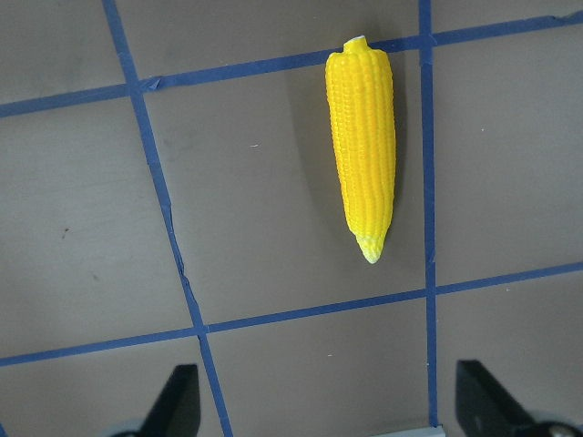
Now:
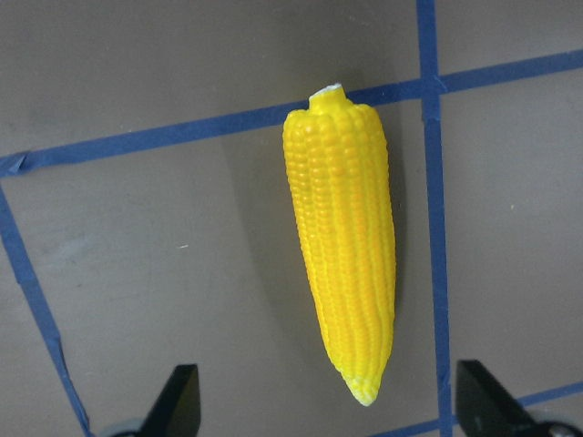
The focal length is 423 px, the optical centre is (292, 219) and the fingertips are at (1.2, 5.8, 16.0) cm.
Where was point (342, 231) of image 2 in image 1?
[361, 129]
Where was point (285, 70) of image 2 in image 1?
[328, 27]
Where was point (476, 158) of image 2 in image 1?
[457, 93]
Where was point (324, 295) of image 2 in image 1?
[347, 175]
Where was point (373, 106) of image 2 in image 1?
[385, 51]
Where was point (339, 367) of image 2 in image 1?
[355, 230]
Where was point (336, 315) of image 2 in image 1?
[355, 189]
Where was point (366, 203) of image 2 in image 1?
[377, 111]
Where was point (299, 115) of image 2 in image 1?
[336, 54]
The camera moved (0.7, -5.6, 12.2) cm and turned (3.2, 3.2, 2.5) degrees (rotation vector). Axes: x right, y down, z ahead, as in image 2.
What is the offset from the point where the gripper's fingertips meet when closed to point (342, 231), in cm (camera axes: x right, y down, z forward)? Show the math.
In image 1: (361, 129)
Lens distortion: small
Without the rotation = (361, 129) rotated by (-3.2, -3.2, -2.5) degrees = (333, 152)
Shift in y = 152 - 231 = -79 px
Pixels from centre = 152 - 219 = -67 px
Depth = (focal length × move down - pixels from centre × move ahead) / shift = (423 × (-5.6) - (-67) × 12.2) / (-79) = (-2368.8 - (-817.4)) / (-79) = -1551.4 / (-79) = 19.6 cm
Right of the camera = (x - centre x) × depth / focal length = (342 - 292) × 19.6 / 423 = 2.3 cm
Down from the camera = (y - centre y) × depth / focal length = (231 - 219) × 19.6 / 423 = 0.6 cm
Offset = (right, down, depth) - fingertips = (2.3, 0.6, 19.6) - (1.2, 5.8, 16.0) = (1.1, -5.2, 3.6) cm
Would the fingertips close on that exact spot? no
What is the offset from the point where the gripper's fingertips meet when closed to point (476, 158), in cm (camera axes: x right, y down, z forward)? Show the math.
In image 1: (457, 93)
Lens distortion: small
Without the rotation = (457, 93) rotated by (-3.2, -3.2, -2.5) degrees = (423, 114)
Shift in x = 423 - 476 = -53 px
Pixels from centre = 423 - 292 = 131 px
Depth = (focal length × move right - pixels from centre × move ahead) / shift = (423 × 0.7 - 131 × 12.2) / (-53) = (296.1 - 1598.2) / (-53) = -1302.1 / (-53) = 24.6 cm
Right of the camera = (x - centre x) × depth / focal length = (476 - 292) × 24.6 / 423 = 10.7 cm
Down from the camera = (y - centre y) × depth / focal length = (158 - 219) × 24.6 / 423 = -3.5 cm
Offset = (right, down, depth) - fingertips = (10.7, -3.5, 24.6) - (1.2, 5.8, 16.0) = (9.5, -9.3, 8.6) cm
Would the fingertips close on that exact spot? no
